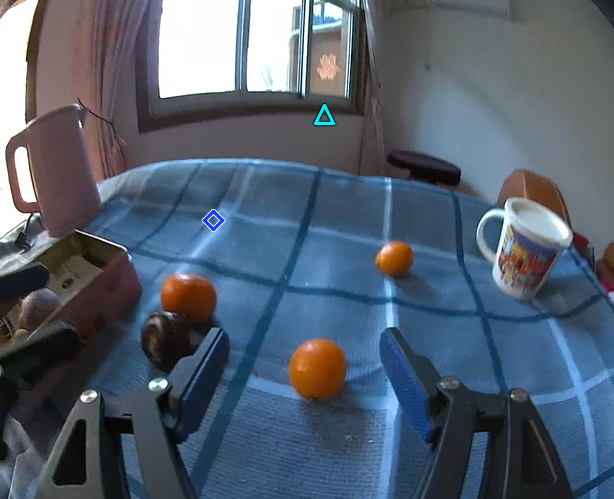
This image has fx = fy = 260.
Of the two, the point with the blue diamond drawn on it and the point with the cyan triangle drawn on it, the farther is the point with the cyan triangle drawn on it.
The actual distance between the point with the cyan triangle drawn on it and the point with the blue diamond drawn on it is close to 1.772 metres.
